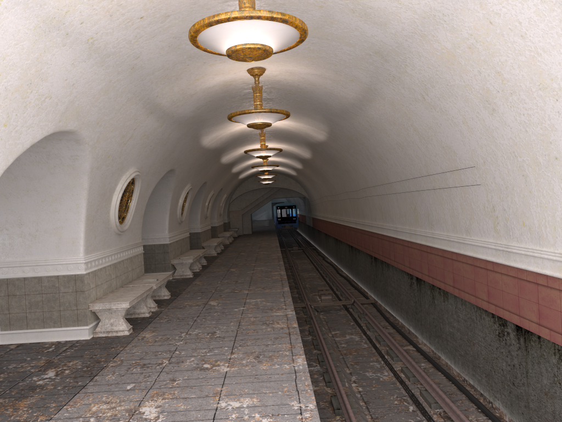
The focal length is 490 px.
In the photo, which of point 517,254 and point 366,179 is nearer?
point 517,254

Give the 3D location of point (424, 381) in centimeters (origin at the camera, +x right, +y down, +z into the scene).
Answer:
(214, 253, 724)

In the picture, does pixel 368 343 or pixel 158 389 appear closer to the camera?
pixel 158 389

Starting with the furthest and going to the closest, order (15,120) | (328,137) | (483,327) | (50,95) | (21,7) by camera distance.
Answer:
(328,137) → (483,327) → (50,95) → (15,120) → (21,7)

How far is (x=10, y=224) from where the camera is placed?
7.19 meters

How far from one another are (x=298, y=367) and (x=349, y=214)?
38.7ft

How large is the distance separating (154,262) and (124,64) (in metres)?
8.42

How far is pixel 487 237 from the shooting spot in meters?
6.24

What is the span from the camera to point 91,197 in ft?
24.0

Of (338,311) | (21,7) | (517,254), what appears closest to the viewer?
(21,7)

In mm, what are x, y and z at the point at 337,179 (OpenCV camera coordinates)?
(1961, -1081, 16962)

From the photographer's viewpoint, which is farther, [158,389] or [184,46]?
[184,46]

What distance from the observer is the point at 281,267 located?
1436 centimetres

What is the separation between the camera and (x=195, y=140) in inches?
450

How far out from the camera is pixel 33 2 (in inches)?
145

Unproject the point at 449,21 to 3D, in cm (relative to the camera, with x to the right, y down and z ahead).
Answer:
(153, -171, 441)

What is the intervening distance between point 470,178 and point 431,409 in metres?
3.12

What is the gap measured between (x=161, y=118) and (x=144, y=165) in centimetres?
140

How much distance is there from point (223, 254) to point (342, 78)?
1311cm

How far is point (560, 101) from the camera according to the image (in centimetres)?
399

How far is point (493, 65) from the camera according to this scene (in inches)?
176

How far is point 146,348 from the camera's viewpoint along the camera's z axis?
659cm

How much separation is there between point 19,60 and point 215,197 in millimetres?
20815
